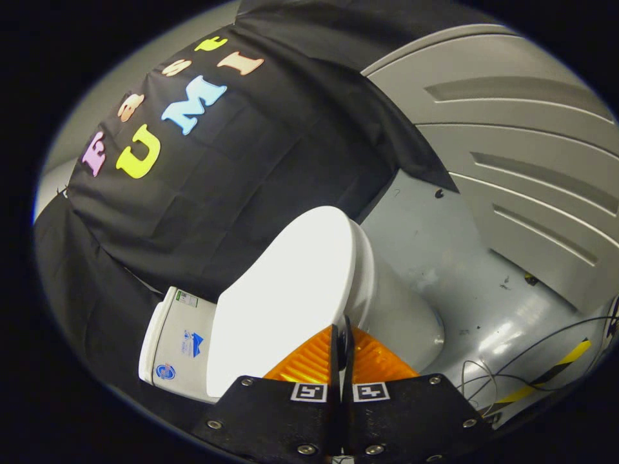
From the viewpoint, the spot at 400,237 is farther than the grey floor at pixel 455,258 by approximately 244 mm.
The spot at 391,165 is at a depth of 1072 mm.
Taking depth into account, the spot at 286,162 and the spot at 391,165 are 576 mm apart.
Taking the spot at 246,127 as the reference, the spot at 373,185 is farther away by 164 mm.
